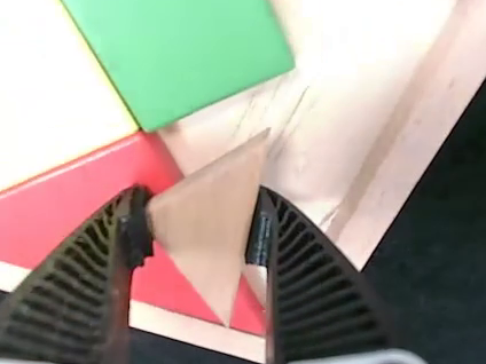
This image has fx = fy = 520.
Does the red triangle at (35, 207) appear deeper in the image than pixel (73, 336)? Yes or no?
yes
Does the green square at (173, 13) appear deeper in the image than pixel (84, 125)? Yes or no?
no
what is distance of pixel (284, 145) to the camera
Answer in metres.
Roughly 0.122 metres from the viewpoint.
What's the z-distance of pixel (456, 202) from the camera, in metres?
Roughly 0.132 metres.
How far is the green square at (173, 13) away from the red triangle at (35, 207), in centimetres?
About 6.1 centimetres apart.
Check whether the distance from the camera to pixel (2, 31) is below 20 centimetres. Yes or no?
yes
